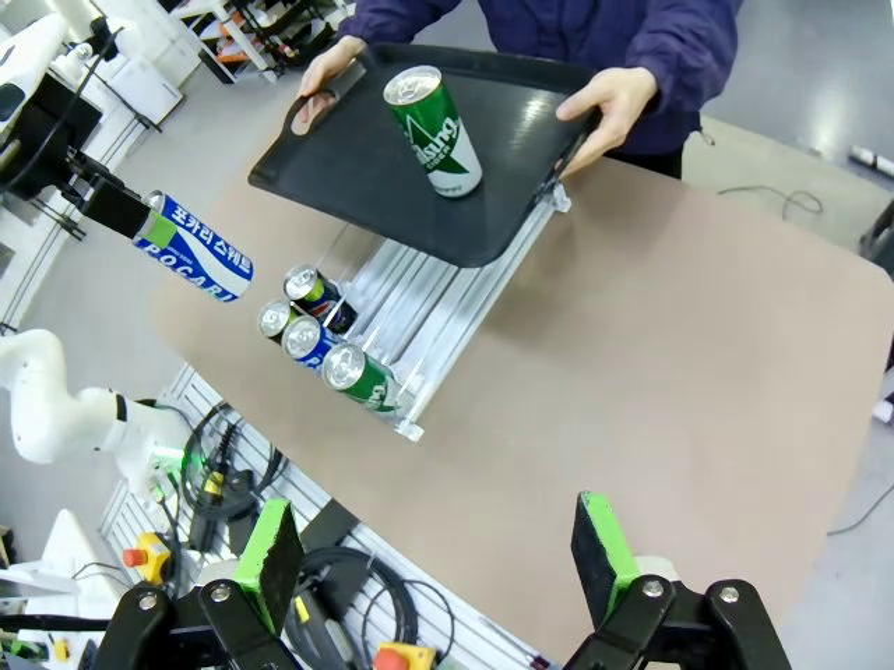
Question: Measure the straight-line distance from the rack at pixel x=421, y=306 to the blue can at pixel x=187, y=244. Answer in mm. Roughly is fine.
Answer: 343

Question: Grasp planning: width of the green can at pixel x=352, y=370? Answer in mm. Roughly is fine.
Answer: 45

Question: Based on this photo, what's the distance between the green can at pixel x=352, y=370 and the tray at pixel x=352, y=168? Answer in mm. Roughly is fine.
Answer: 251

